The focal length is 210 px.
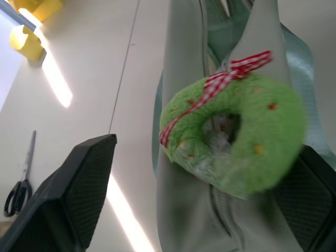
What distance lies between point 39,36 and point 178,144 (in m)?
0.74

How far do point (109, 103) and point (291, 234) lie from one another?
0.34m

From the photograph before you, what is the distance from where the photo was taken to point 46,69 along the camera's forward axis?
531 millimetres

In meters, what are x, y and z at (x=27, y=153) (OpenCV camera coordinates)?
(-0.292, 0.055, 0.425)

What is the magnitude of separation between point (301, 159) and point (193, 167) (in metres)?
0.04

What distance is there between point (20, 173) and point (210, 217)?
17.81 inches

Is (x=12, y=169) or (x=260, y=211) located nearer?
(x=260, y=211)

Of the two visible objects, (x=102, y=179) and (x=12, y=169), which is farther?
(x=12, y=169)

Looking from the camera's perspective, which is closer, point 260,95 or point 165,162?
point 260,95

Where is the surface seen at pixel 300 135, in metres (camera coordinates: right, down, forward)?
(0.044, 0.003, 0.069)

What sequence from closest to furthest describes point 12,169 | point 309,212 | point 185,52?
point 309,212
point 185,52
point 12,169

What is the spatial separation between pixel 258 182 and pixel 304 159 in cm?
1.8

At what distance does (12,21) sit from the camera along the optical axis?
0.69m

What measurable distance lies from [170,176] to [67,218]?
46 mm

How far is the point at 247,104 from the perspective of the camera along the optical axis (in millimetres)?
73

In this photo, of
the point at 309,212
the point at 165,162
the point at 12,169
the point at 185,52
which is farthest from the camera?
the point at 12,169

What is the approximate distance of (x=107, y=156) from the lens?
91 mm

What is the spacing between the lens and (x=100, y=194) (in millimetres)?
81

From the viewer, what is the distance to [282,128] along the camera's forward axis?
0.07 meters

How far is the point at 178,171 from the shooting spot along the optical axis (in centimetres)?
9.4

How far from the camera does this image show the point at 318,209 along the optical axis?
0.208ft

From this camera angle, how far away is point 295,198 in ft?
0.24

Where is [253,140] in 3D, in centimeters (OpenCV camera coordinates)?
(2.8, 0.4, 6.9)
